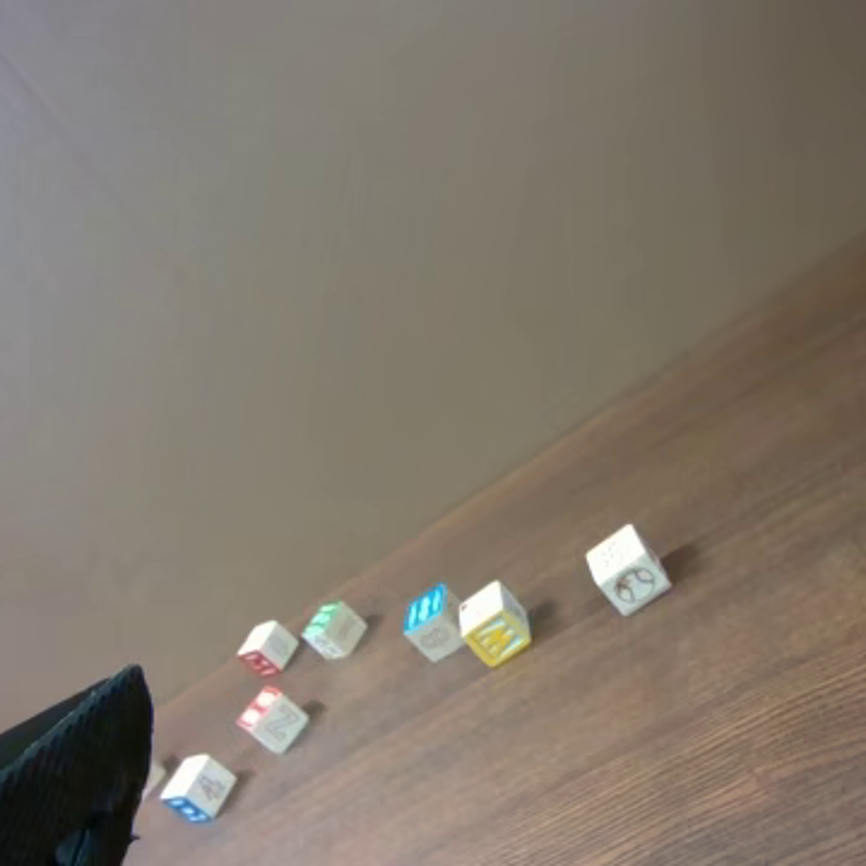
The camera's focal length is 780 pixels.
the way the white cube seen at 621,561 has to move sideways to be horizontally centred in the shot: left.
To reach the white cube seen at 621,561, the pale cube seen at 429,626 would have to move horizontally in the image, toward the right.
